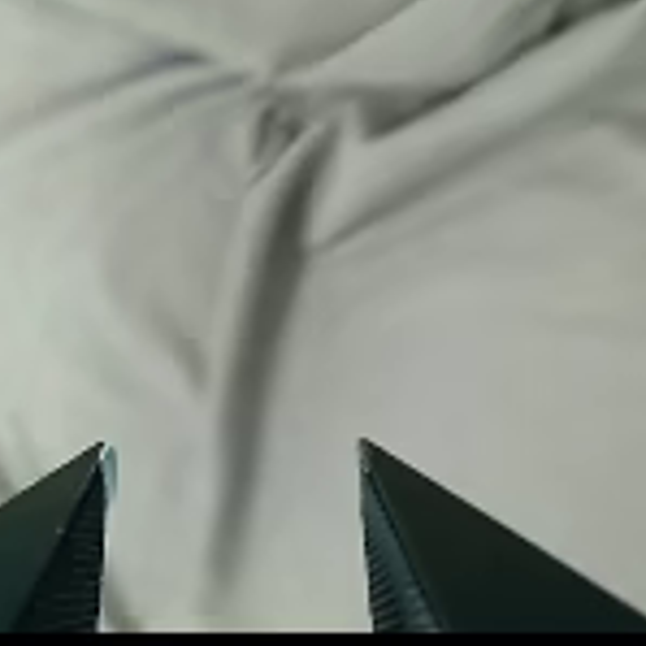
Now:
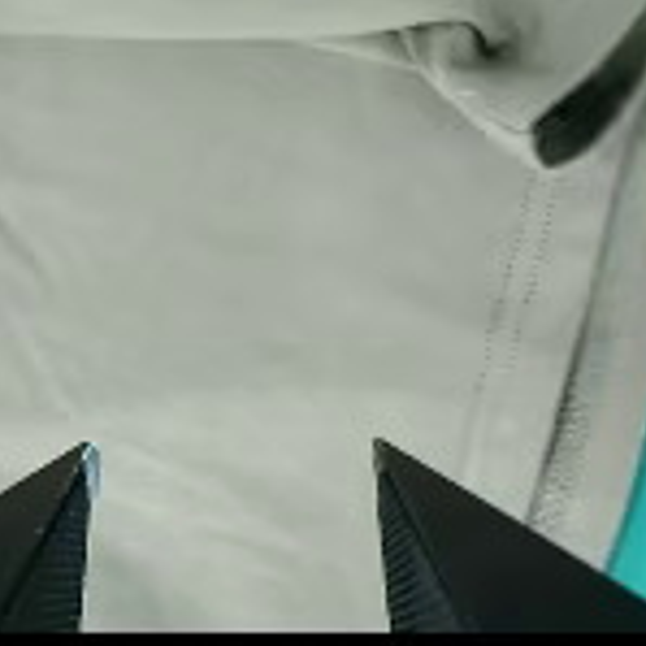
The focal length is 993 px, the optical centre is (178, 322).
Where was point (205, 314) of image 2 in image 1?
hidden
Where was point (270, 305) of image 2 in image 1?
hidden
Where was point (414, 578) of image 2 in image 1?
on the gripper
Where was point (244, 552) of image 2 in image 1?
out of view
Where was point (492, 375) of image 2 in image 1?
out of view
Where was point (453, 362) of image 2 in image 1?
out of view
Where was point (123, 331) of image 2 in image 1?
hidden
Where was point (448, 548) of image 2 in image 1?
on the gripper
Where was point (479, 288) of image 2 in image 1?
out of view
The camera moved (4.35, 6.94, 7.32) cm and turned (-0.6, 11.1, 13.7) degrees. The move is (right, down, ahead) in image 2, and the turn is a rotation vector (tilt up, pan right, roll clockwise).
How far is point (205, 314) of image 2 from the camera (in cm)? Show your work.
Match in image 1: hidden, so can't triangulate
Depth ≈ 31.2 cm
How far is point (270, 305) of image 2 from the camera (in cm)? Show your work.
Match in image 1: hidden, so can't triangulate
Depth ≈ 30.2 cm
